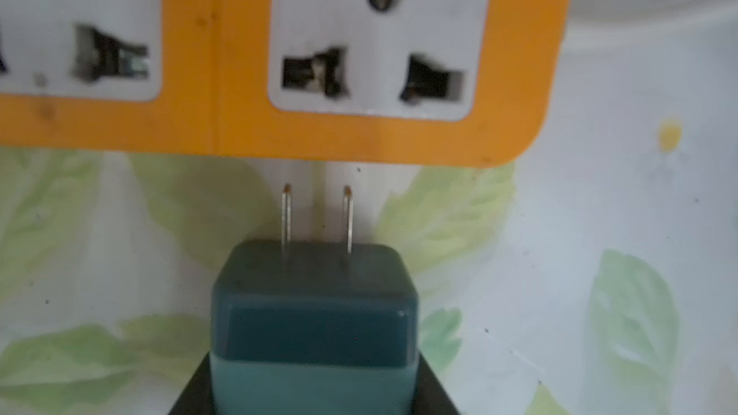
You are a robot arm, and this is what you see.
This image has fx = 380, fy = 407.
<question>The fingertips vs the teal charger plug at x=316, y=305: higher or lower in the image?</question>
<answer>lower</answer>
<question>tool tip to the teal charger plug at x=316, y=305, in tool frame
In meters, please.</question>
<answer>right 0.000m; up 0.031m; back 0.009m</answer>
